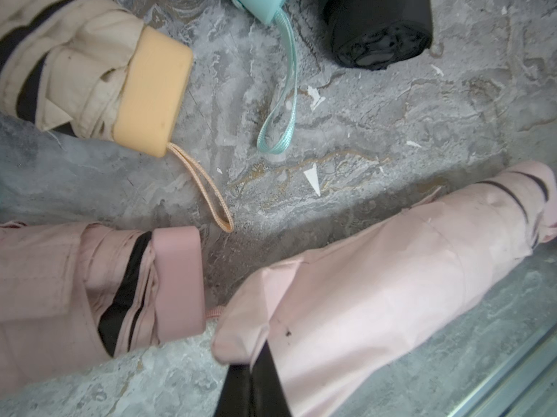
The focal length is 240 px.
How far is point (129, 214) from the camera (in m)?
0.134
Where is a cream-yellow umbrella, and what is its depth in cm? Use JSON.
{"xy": [60, 58], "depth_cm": 9.1}
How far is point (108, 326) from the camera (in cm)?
10.3
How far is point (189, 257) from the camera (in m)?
0.117
